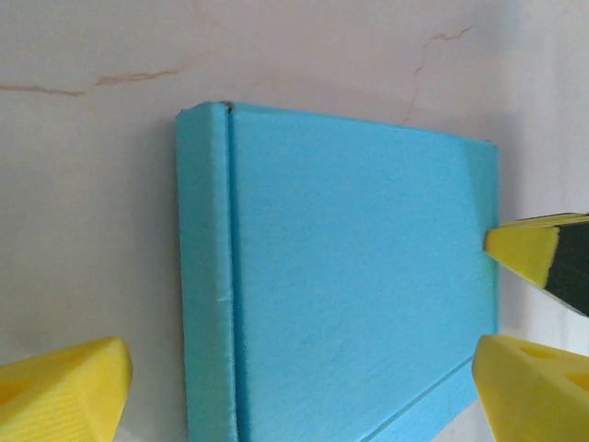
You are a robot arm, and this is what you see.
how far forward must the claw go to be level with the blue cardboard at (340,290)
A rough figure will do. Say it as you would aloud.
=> Four centimetres
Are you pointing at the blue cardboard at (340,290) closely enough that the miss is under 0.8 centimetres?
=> No
